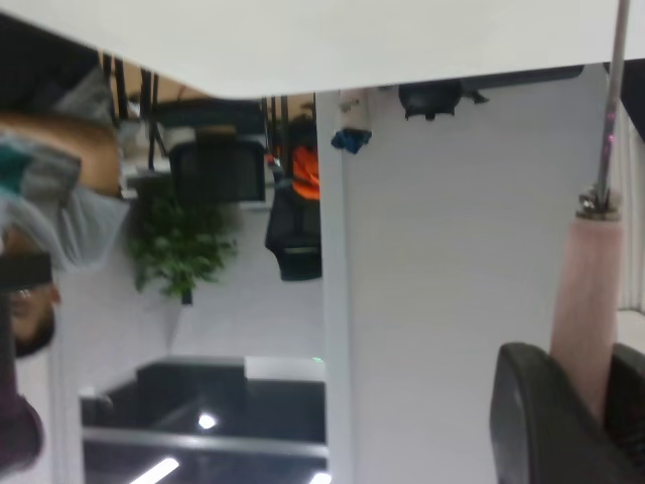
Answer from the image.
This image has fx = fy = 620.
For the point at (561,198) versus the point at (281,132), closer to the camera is the point at (561,198).
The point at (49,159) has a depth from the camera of 5 ft.
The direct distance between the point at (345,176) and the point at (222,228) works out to 14 ft.
